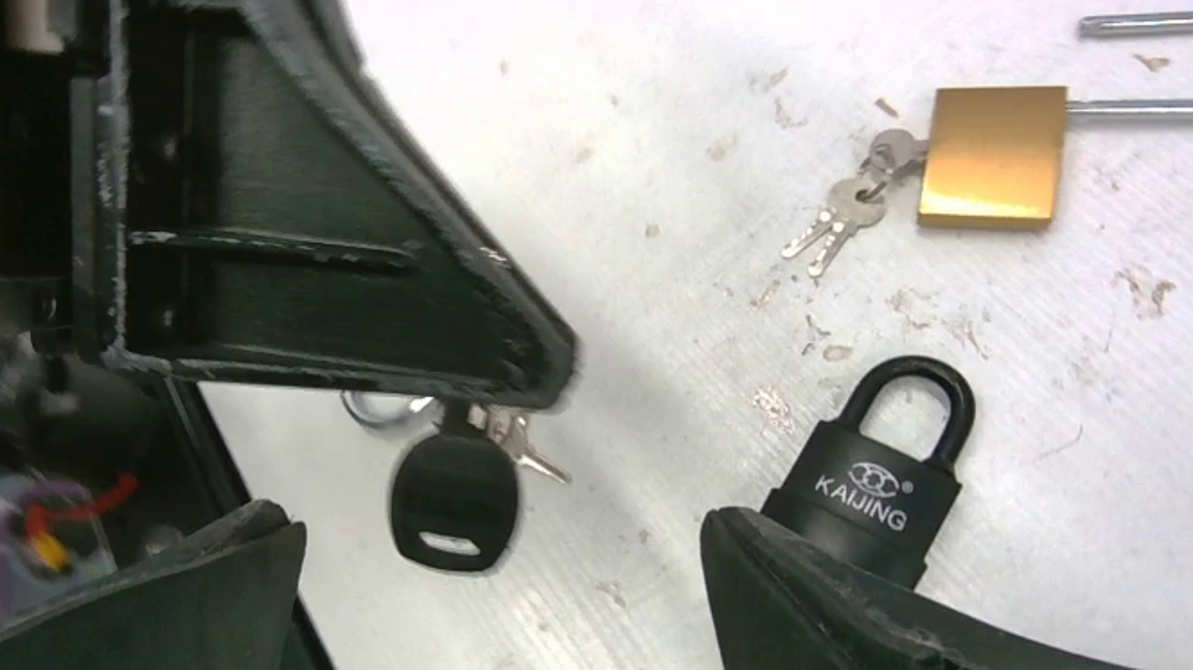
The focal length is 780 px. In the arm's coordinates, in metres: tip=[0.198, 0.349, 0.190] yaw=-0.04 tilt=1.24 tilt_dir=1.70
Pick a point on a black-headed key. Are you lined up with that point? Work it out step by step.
Black-headed key: pixel (450, 507)
Where the gripper would land if lowered straight down: (505, 523)
Error right in the image ≈ -0.010 m
Error up in the image ≈ 0.004 m
Image right, in the arm's axes = (cos(yaw), sin(yaw)) = (cos(-0.04), sin(-0.04)) = (0.999, -0.040)
Image up, in the arm's axes = (-sin(yaw), cos(yaw)) = (0.040, 0.999)
Move = error right * image right + error up * image up = -0.010 * (0.999, -0.040) + 0.004 * (0.040, 0.999) = (-0.010, 0.004) m
Goal = tip + move = (0.198, 0.349) + (-0.010, 0.004) = (0.188, 0.353) m
Length of the move = sqrt((-0.010)^2 + 0.004^2) = 0.011 m
Lined up (within 0.02 m)? 0.011 < 0.02, so yes
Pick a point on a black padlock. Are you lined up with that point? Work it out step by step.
Black padlock: pixel (872, 480)
Where the gripper would land if lowered straight down: (505, 523)
Error right in the image ≈ 0.068 m
Error up in the image ≈ 0.038 m
Image right, in the arm's axes = (cos(yaw), sin(yaw)) = (cos(-0.04), sin(-0.04)) = (0.999, -0.040)
Image up, in the arm's axes = (-sin(yaw), cos(yaw)) = (0.040, 0.999)
Move = error right * image right + error up * image up = 0.068 * (0.999, -0.040) + 0.038 * (0.040, 0.999) = (0.069, 0.035) m
Goal = tip + move = (0.198, 0.349) + (0.069, 0.035) = (0.267, 0.384) m
Length of the move = sqrt(0.069^2 + 0.035^2) = 0.077 m
Lined up (within 0.02 m)? 0.077 >= 0.02, so no
